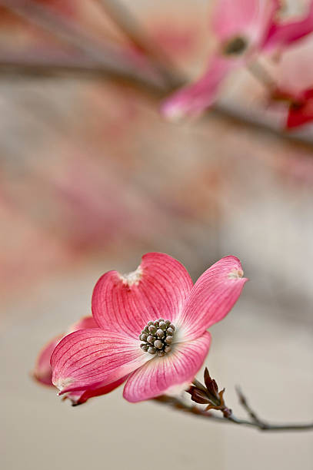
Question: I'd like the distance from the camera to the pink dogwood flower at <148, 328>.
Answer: 0.253 m

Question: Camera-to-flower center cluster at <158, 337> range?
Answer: 0.248 m

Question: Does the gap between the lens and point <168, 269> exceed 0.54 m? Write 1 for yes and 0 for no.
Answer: 0

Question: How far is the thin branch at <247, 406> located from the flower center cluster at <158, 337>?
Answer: 0.053 m

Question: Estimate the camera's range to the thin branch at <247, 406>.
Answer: 0.280 m

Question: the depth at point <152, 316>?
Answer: 0.262 m

